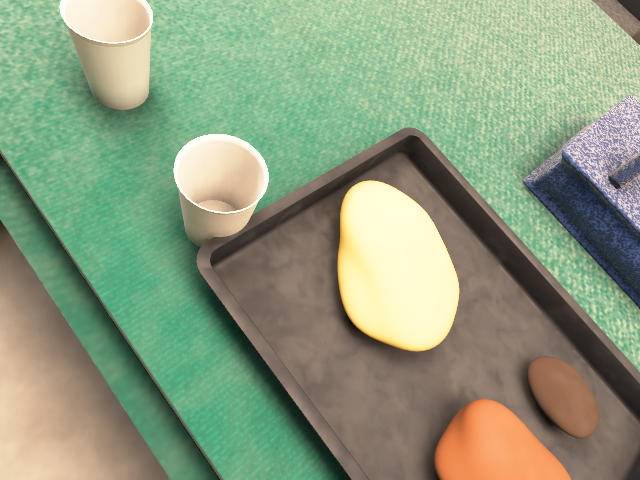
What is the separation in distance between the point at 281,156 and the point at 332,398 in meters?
0.32

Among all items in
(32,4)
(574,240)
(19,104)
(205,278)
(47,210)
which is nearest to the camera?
(205,278)

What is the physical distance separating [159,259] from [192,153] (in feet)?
0.44

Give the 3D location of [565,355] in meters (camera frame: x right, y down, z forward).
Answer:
(0.336, 0.158, 0.601)

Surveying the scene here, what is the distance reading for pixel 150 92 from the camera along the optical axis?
23.43 inches

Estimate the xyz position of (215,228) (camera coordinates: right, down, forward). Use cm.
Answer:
(-10.9, -1.2, 45.8)

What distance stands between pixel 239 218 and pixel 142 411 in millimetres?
246

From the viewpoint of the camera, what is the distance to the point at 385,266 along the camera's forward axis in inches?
20.27

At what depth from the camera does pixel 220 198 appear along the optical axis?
1.802ft

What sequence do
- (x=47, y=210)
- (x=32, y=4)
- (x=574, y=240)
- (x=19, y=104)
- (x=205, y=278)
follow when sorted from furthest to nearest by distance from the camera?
1. (x=574, y=240)
2. (x=32, y=4)
3. (x=19, y=104)
4. (x=47, y=210)
5. (x=205, y=278)

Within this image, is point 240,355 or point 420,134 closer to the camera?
point 240,355

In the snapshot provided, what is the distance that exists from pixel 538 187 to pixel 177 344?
0.59 m

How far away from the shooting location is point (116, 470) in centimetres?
106.3

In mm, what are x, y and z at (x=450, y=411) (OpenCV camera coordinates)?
(155, 204, 522)

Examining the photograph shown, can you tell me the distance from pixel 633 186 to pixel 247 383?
0.62 metres

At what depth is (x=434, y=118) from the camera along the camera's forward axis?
0.73 m

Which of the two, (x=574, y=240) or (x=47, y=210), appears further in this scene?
(x=574, y=240)

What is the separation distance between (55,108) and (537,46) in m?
0.89

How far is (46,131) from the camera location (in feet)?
1.74

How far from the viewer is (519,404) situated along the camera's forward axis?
551 mm

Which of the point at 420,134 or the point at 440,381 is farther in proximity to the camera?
the point at 420,134

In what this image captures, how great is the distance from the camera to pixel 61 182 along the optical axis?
510mm

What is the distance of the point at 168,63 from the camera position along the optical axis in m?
0.62
